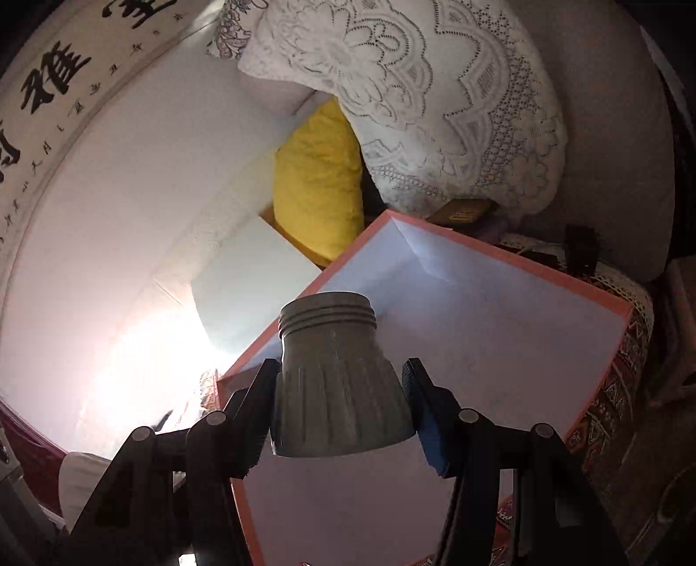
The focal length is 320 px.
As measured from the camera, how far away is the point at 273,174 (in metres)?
0.76

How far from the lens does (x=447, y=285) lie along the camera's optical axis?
1.172ft

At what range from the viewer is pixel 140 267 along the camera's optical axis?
632mm

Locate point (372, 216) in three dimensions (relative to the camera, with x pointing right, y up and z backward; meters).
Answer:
(0.055, 0.150, -0.600)

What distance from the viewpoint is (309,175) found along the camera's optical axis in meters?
0.52

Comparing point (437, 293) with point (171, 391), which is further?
point (171, 391)

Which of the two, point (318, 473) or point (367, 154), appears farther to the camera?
point (367, 154)

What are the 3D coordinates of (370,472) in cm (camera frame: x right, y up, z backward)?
(2.7, -21.3, -25.1)

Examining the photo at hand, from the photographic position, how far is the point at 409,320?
363mm

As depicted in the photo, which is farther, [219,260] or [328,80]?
[219,260]

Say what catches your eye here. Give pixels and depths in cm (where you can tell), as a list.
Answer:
- lace-covered pillow (436,99)
- yellow cushion (320,191): 51.7 cm
- open pink-rimmed box (502,332): 26.1 cm

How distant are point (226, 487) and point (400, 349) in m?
0.32

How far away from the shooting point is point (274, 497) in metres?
0.22

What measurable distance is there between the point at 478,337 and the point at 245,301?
474mm

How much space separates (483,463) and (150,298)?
889 mm

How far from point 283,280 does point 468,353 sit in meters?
0.39

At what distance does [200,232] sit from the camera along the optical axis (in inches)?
27.70

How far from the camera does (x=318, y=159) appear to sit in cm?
50.3
